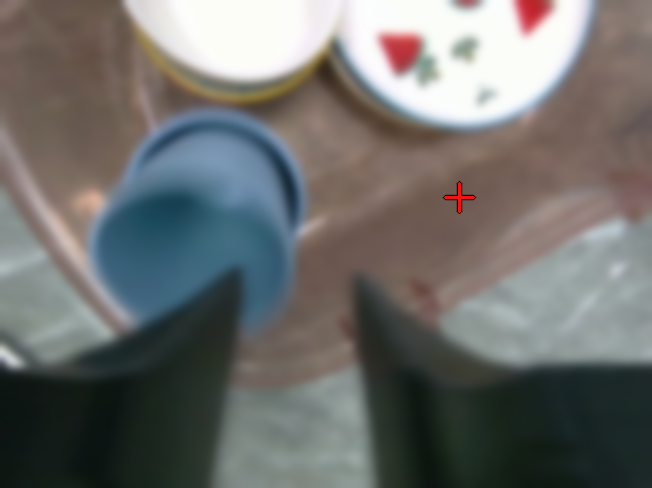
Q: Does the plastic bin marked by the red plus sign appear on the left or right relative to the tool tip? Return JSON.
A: {"answer": "right"}
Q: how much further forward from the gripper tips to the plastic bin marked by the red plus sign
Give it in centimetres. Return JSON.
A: {"answer_cm": 18.1}
